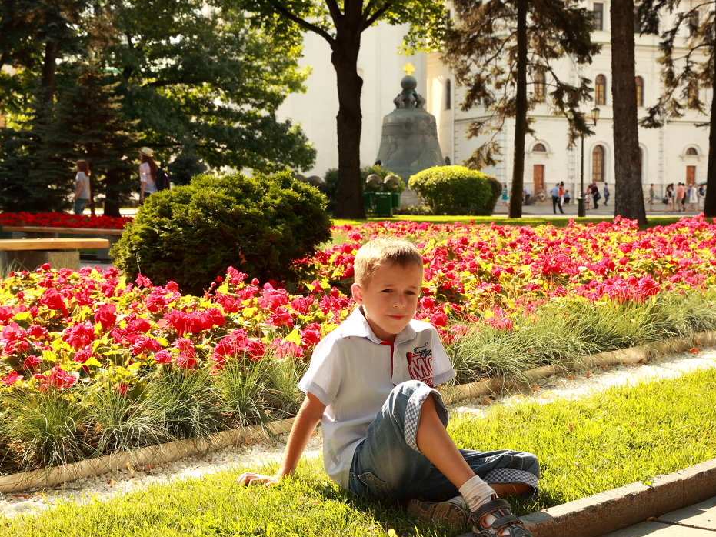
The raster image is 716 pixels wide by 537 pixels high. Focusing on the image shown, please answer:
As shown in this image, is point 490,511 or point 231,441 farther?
point 231,441

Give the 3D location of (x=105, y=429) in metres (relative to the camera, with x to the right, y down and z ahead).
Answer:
(-1.24, 0.79, 4.63)

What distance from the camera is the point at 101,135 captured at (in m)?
25.0

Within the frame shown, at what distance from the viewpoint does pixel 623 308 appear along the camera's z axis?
788 cm

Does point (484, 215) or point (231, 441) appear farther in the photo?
point (484, 215)

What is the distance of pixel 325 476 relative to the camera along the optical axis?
13.5 ft

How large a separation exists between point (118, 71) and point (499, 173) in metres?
30.5

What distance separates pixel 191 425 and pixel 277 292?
242 centimetres

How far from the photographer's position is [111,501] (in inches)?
151

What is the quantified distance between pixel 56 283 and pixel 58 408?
4001 mm

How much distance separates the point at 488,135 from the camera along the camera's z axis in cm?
5954

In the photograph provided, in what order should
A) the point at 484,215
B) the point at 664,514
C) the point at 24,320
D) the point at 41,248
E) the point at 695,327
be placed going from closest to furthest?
the point at 664,514
the point at 24,320
the point at 695,327
the point at 41,248
the point at 484,215

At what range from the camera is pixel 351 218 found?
25.6 metres

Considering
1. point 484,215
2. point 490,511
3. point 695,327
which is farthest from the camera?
point 484,215

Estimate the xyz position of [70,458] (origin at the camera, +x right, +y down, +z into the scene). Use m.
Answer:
(-1.36, 0.90, 4.46)

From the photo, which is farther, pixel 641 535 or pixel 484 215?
pixel 484 215

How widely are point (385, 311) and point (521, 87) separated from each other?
2603 cm

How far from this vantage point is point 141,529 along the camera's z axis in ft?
11.2

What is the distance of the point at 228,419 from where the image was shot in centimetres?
507

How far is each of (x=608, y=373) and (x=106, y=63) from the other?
30.4 m

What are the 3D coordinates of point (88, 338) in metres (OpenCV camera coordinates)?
(-1.56, 0.41, 5.47)

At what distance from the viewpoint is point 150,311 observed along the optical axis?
670 cm

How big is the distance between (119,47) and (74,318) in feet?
96.0
